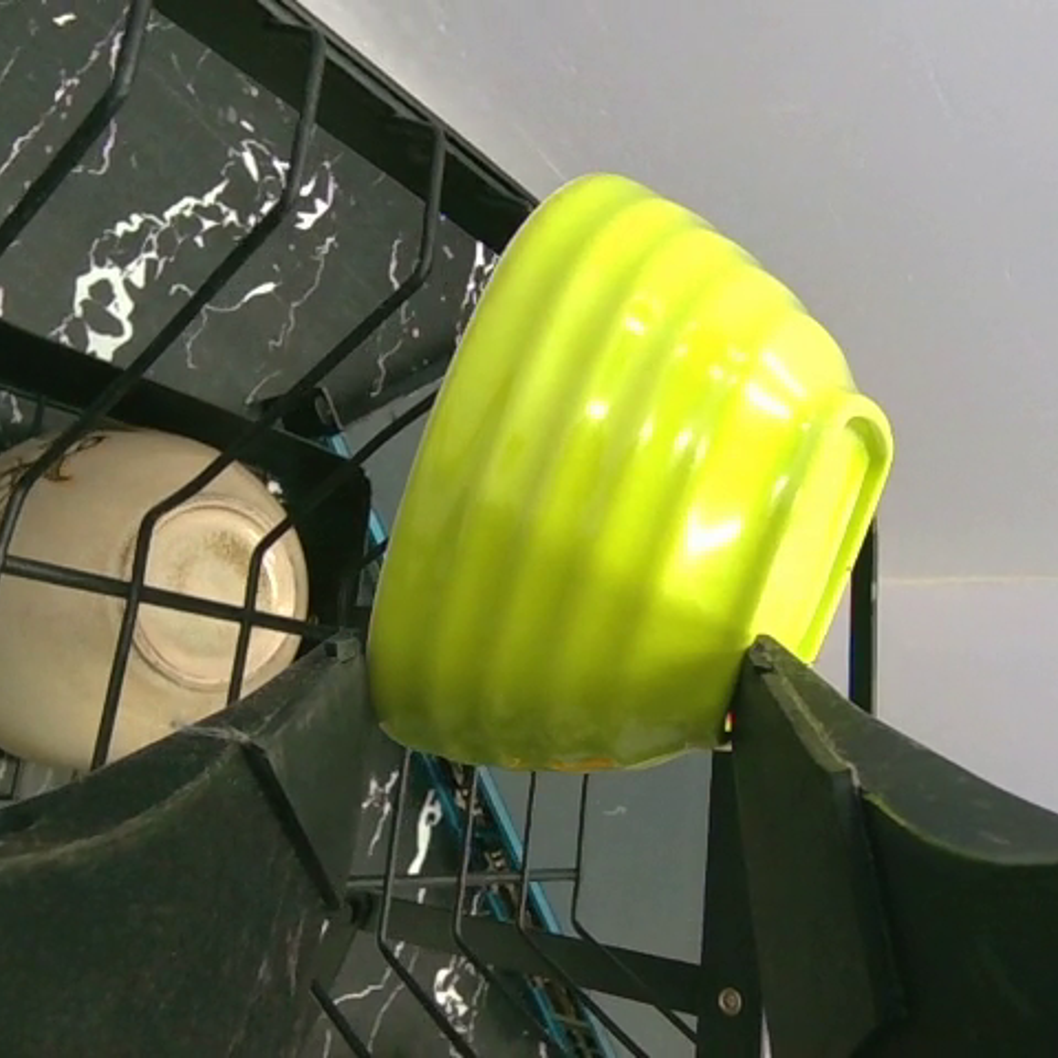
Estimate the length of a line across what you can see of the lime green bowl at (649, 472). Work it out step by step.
Actual size ≈ 8.3 cm
Edges: (530, 768), (738, 248)
Apparent size = √((738 − 530)² + (768 − 248)²) = 560 px
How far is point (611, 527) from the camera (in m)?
0.124
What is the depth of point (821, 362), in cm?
14.4
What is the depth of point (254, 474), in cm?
33.7
